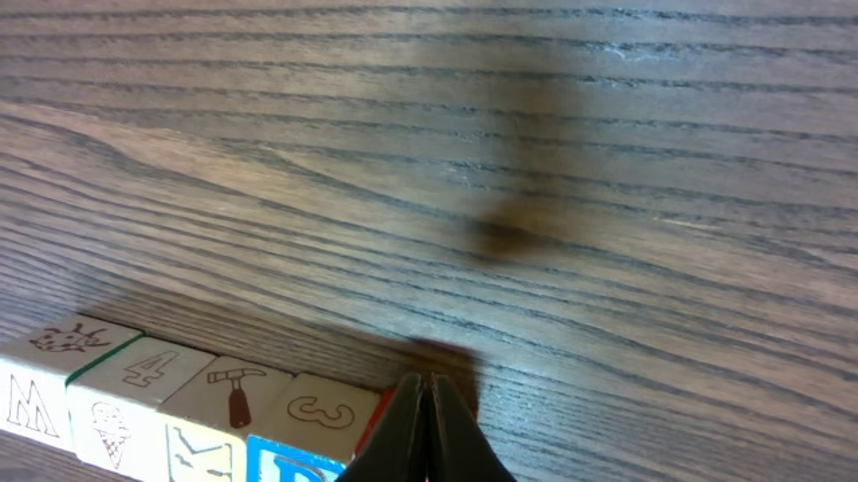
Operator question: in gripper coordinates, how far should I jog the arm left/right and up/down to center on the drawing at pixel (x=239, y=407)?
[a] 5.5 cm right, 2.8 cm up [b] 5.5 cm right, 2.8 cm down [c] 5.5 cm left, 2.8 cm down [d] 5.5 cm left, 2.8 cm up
c
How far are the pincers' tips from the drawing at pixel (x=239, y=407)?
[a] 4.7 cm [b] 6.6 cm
b
